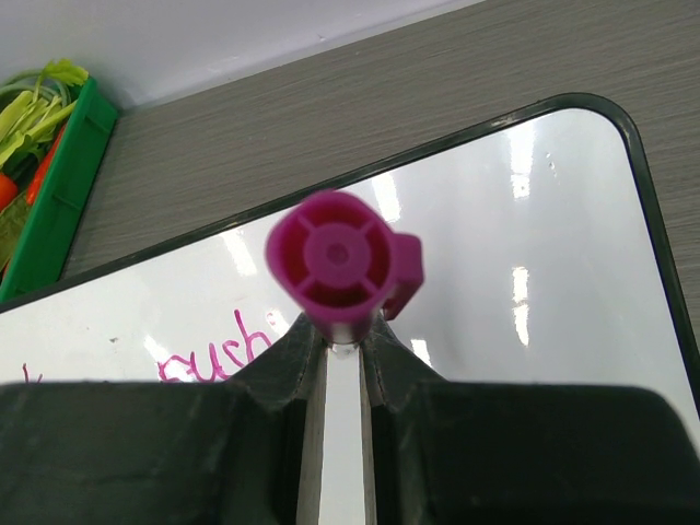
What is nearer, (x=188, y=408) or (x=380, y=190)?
(x=188, y=408)

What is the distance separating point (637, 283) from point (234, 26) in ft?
1.774

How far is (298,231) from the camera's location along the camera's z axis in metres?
0.061

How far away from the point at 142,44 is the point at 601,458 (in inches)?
26.32

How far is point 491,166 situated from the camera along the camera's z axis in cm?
16.7

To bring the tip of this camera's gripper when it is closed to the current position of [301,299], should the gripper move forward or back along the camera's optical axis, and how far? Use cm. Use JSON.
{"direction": "back", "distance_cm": 8.9}

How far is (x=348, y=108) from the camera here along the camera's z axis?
46.5 centimetres

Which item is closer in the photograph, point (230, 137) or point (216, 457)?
point (216, 457)

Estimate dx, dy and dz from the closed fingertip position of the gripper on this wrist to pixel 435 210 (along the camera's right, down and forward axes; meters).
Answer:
(0.037, -0.039, 0.026)

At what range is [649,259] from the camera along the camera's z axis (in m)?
0.159

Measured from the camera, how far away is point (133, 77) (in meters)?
0.603

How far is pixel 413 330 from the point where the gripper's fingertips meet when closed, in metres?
0.049

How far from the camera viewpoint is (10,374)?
25.1 cm

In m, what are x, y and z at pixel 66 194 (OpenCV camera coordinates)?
(-0.358, -0.085, 0.532)

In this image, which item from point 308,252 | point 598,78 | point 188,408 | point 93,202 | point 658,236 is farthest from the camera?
point 93,202

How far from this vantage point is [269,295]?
202 mm

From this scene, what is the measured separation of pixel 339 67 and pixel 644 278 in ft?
1.398

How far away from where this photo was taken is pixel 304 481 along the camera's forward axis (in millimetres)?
67

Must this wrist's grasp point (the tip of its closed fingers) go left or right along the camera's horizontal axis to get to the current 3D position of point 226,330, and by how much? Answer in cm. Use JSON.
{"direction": "left", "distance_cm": 5.9}

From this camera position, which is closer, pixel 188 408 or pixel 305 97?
pixel 188 408

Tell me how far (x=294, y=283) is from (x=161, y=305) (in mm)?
182

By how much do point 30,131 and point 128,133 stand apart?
0.113 metres

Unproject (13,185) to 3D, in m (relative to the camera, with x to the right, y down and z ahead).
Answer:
(-0.411, -0.093, 0.516)

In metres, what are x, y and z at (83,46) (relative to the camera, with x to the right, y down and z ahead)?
(-0.352, -0.284, 0.557)

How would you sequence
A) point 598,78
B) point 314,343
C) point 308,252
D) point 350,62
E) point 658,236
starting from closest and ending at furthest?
point 308,252 < point 314,343 < point 658,236 < point 598,78 < point 350,62

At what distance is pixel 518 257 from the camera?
6.71 inches

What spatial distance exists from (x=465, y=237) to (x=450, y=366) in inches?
2.21
